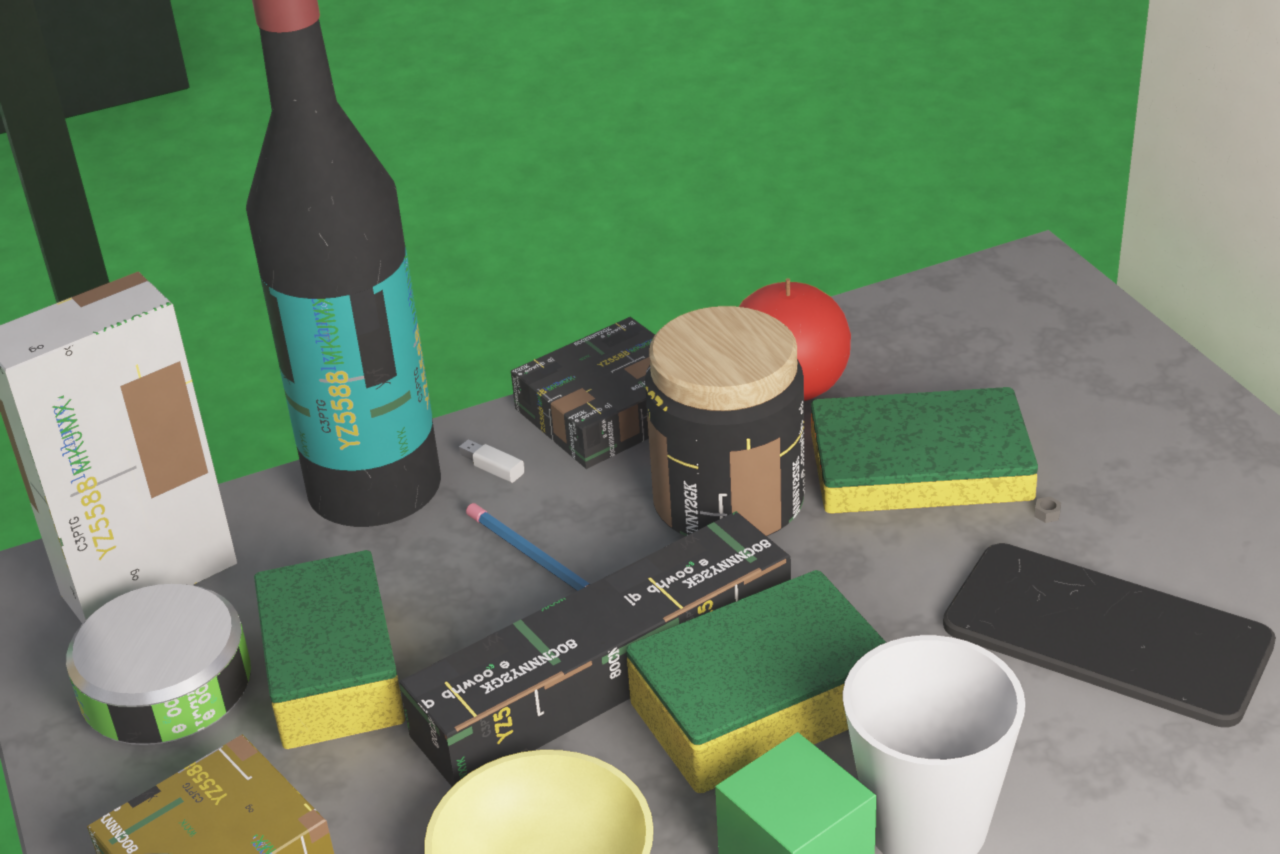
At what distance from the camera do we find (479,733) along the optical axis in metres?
0.862

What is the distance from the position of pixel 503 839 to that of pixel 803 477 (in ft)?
0.892

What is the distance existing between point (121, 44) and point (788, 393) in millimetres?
2541

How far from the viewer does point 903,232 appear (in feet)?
9.201

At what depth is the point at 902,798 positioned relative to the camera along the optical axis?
78.8cm

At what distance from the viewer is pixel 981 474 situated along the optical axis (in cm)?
100.2

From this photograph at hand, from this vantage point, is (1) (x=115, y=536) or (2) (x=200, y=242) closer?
(1) (x=115, y=536)

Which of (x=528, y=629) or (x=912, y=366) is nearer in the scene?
(x=528, y=629)

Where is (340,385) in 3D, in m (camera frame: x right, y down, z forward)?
(-0.155, -0.021, 0.972)

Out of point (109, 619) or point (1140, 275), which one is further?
point (1140, 275)

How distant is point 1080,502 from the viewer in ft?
3.323

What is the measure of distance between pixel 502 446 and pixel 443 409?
56.99 inches

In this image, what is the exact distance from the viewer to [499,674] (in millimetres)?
879

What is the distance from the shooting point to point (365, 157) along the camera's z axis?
928mm

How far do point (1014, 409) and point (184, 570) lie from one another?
45.9 cm

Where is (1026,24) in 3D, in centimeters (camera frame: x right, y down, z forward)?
(68.6, -71.4, 333.2)

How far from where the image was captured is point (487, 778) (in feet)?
2.788

